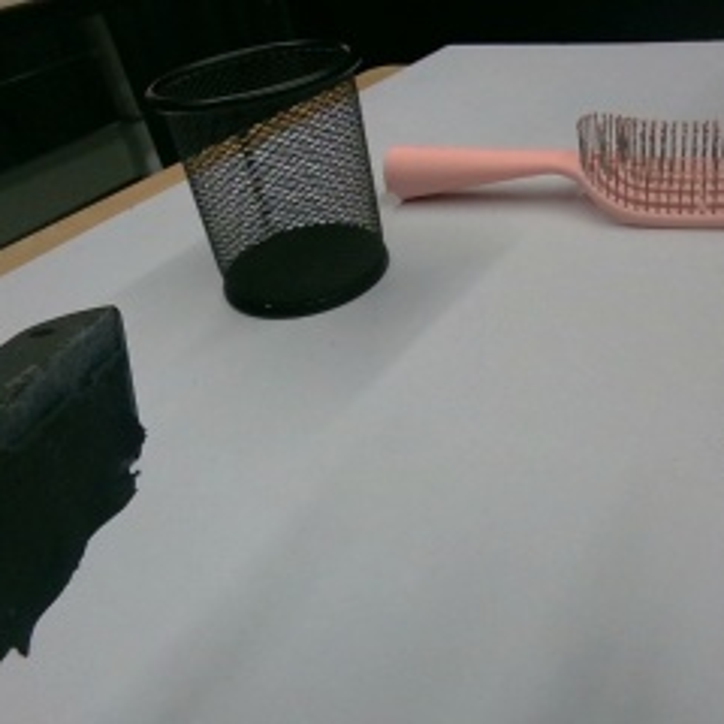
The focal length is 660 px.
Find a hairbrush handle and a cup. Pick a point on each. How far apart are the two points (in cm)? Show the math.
Hairbrush handle: at (423, 170), depth ~ 36.2 cm
Cup: at (254, 107), depth ~ 24.3 cm
Difference in the image plane ~ 7.0 cm
Depth difference = 36.2 - 24.3 = 11.9 cm
Total distance = sqrt(difference in the image plane**2 + depth difference**2) = sqrt(7.0**2 + 11.9**2) = 13.8 cm
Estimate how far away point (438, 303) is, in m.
0.287
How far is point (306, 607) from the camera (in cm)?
17.6
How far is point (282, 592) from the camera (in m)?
0.181
